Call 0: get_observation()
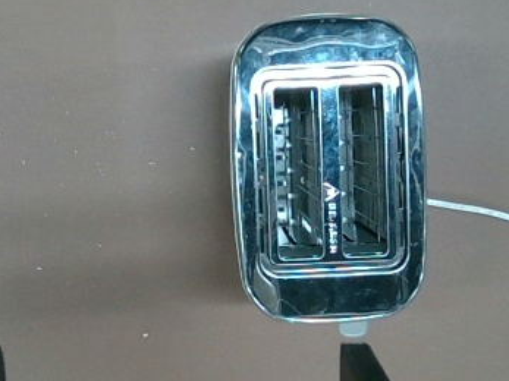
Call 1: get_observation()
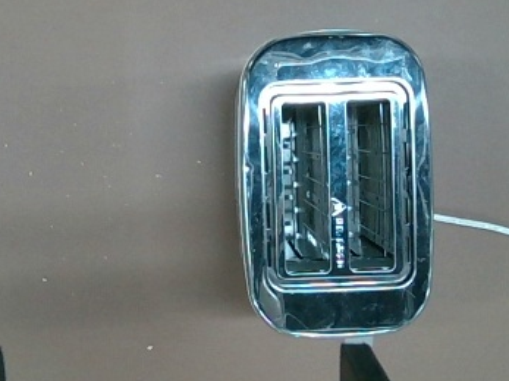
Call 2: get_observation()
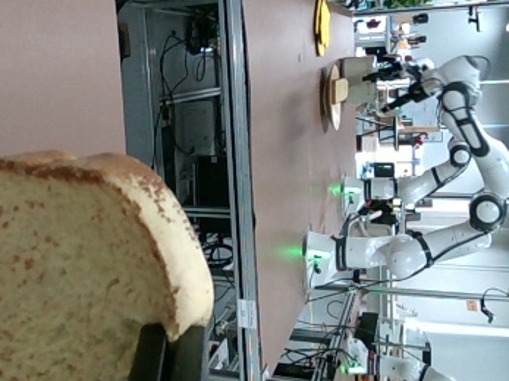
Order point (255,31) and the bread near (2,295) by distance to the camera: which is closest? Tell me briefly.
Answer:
The bread near (2,295), it seems.
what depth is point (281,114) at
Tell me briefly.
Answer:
Close to 180.4 centimetres.
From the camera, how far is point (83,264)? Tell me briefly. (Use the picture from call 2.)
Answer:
16.4 centimetres or so.
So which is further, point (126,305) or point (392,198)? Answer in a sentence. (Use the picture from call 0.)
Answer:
It's point (126,305).
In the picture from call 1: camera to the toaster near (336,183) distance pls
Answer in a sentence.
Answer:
It's about 46.2 centimetres away.
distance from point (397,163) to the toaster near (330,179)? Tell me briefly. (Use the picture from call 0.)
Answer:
approx 5.6 centimetres
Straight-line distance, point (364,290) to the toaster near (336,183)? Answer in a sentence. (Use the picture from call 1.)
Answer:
The distance is about 8.8 centimetres.
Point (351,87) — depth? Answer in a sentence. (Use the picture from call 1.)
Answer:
I'd estimate 45.5 centimetres.
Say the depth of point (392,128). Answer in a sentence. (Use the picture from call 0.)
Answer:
I'd estimate 46.0 centimetres.
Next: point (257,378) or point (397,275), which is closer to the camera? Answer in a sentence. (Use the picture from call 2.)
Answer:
Point (257,378) is in front.
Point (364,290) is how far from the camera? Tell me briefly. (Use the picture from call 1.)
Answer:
46.7 centimetres from the camera.
